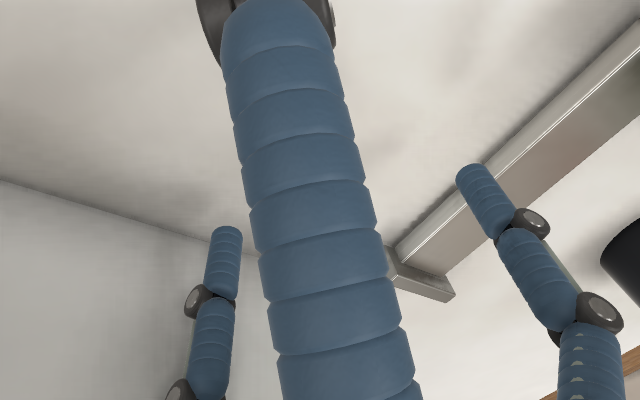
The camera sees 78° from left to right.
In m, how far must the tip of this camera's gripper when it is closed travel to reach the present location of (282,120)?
0.129

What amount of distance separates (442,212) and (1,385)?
0.756ft

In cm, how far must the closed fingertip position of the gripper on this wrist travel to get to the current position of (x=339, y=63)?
4.1

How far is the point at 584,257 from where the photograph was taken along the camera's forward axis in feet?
1.135

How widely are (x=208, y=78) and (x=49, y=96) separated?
6.6 centimetres

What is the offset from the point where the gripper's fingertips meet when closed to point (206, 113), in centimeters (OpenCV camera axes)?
(-5.8, -1.7, 1.2)

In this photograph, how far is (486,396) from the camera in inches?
21.27

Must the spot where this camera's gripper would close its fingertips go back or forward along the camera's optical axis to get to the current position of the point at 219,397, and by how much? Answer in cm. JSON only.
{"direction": "back", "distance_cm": 3.2}

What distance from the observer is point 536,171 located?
0.237 meters

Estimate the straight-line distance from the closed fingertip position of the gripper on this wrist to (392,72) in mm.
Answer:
52

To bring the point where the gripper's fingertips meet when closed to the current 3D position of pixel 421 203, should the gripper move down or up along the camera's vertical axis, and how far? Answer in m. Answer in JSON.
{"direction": "down", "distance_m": 0.026}

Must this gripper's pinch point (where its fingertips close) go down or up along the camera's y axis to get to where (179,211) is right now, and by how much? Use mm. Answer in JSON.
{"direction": "down", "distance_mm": 30}

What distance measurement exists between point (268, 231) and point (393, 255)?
0.236 metres

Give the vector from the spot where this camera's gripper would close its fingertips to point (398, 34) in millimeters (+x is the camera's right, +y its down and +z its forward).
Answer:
(32, -52, 5)

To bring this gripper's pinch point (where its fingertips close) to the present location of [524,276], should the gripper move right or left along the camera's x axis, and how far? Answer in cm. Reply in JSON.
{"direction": "right", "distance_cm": 6.9}

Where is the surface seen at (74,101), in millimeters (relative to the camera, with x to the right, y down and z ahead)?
(-106, -43, 171)

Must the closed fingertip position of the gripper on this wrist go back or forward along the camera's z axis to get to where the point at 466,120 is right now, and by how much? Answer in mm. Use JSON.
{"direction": "forward", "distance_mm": 46}

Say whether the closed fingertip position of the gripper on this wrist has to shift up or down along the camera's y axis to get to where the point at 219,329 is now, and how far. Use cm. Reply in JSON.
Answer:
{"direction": "down", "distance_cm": 7.5}

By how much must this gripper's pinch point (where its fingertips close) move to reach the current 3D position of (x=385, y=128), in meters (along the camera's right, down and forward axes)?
(0.031, -0.015, 0.038)

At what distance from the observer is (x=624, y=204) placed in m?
0.305
